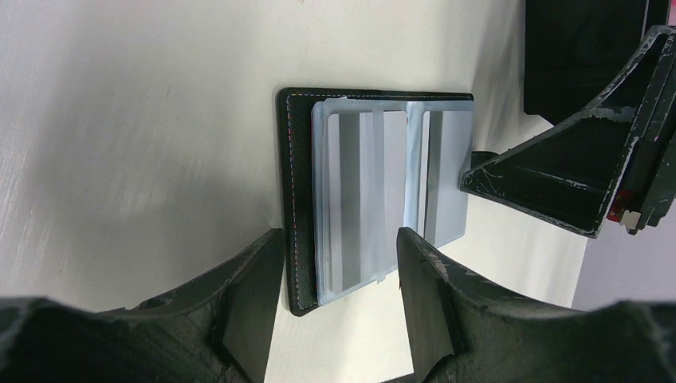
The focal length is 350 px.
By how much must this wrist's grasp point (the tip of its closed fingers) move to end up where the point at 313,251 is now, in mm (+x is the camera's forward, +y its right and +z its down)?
(9, -12, 9)

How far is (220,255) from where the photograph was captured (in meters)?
0.135

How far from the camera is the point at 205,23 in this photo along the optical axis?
11.7 cm

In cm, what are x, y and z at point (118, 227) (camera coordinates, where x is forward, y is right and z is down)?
(10.9, -7.2, 1.1)

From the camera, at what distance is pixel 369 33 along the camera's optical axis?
0.170 metres

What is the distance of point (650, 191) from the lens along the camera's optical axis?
169 mm

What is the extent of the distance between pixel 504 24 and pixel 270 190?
9.12 inches

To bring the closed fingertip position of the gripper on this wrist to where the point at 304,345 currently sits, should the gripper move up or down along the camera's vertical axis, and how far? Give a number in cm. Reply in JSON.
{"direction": "down", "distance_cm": 5.9}

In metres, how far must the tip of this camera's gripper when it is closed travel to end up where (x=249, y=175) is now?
0.045

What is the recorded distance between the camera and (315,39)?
149 millimetres

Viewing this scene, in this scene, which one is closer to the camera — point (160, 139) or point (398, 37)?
point (160, 139)

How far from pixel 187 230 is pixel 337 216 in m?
0.065

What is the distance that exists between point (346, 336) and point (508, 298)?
0.138 meters

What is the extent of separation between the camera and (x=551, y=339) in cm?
4.4

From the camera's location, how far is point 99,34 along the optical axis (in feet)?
0.321

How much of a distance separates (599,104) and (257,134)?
17.2cm

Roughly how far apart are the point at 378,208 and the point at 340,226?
0.028m

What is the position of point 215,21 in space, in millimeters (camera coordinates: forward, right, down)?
(119, -45, -60)

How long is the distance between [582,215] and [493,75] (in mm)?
128

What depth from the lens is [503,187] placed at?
0.214m

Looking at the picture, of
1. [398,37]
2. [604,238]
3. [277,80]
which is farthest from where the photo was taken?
[604,238]

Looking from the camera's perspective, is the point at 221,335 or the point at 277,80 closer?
the point at 221,335

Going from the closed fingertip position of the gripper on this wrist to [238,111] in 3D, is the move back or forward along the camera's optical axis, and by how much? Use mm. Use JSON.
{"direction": "back", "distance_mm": 19}

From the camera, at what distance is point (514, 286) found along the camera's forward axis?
374 millimetres

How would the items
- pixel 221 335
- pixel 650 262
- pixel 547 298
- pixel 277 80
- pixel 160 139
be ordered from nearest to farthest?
pixel 221 335 → pixel 160 139 → pixel 277 80 → pixel 547 298 → pixel 650 262

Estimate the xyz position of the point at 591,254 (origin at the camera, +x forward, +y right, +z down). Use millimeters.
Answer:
(643, 468, 116)

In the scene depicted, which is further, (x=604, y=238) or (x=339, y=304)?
(x=604, y=238)
